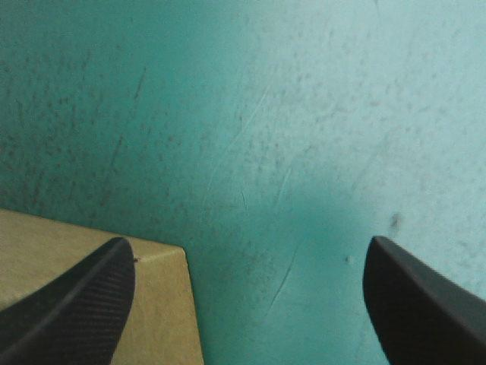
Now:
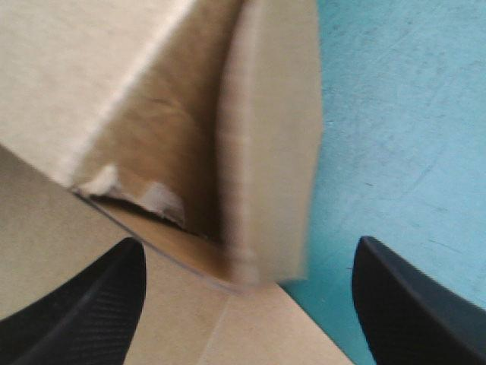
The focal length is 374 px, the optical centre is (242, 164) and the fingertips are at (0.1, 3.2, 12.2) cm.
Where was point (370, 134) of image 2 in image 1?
[230, 244]
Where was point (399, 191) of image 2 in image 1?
[269, 296]
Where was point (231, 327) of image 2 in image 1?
out of view
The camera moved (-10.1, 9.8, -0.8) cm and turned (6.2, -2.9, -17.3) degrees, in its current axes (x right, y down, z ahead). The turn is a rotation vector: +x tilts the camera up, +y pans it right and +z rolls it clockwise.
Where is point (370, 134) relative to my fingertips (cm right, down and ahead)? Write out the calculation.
Match in image 1: (230, 244)
Lens distortion: small
Without the rotation = (230, 244) rotated by (-6.2, 2.9, 17.3) degrees = (219, 282)
Parallax in x = 219 - 370 = -151 px
Pixels from centre = 219 - 242 = -23 px
Depth = (focal length * move right - pixels from centre * move ahead) / parallax = (374 * (-10.1) - (-23) * (-0.8)) / (-151) = (-3777.4 - 18.4) / (-151) = -3795.8 / (-151) = 25.1 cm
Right of the camera = (x - centre x) * depth / focal length = (370 - 242) * 25.1 / 374 = 8.6 cm
Down from the camera = (y - centre y) * depth / focal length = (134 - 164) * 25.1 / 374 = -2.0 cm
From the fingertips = (right, down, depth) - fingertips = (8.6, -2.0, 25.1) - (0.1, 3.2, 12.2) = (8.5, -5.2, 12.9) cm
Would closing now pinch that exact spot? no
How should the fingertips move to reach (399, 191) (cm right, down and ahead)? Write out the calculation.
Match in image 1: (269, 296)
Lens distortion: small
Without the rotation = (269, 296) rotated by (-6.2, 2.9, 17.3) degrees = (241, 348)
Parallax in x = 241 - 399 = -158 px
Pixels from centre = 241 - 242 = -1 px
Depth = (focal length * move right - pixels from centre * move ahead) / parallax = (374 * (-10.1) - (-1) * (-0.8)) / (-158) = (-3777.4 - 0.8) / (-158) = -3778.2 / (-158) = 23.9 cm
Right of the camera = (x - centre x) * depth / focal length = (399 - 242) * 23.9 / 374 = 10.0 cm
Down from the camera = (y - centre y) * depth / focal length = (191 - 164) * 23.9 / 374 = 1.7 cm
From the fingertips = (right, down, depth) - fingertips = (10.0, 1.7, 23.9) - (0.1, 3.2, 12.2) = (9.9, -1.5, 11.7) cm
Would closing now pinch that exact spot? no
